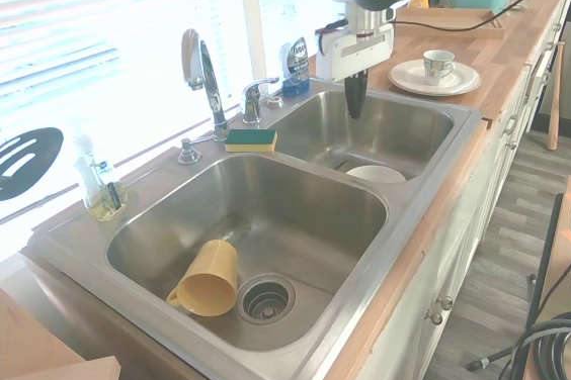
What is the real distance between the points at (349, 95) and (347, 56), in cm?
9.6
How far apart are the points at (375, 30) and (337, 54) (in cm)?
11.2
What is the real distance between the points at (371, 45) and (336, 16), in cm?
9.1
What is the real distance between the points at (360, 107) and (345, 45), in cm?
14.2
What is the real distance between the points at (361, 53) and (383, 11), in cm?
7.9
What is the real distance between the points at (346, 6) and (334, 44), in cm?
7.1
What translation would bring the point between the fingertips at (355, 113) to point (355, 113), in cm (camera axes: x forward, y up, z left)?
-1.2, -0.1, 0.1
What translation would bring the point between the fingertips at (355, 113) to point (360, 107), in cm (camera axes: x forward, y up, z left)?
-1.3, 1.0, -0.9
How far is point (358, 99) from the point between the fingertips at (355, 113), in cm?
3.7
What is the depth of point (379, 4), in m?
0.563
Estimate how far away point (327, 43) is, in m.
0.660
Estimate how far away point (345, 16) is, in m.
0.676
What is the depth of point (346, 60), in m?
0.695
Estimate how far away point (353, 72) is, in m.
0.726
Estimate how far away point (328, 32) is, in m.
0.660
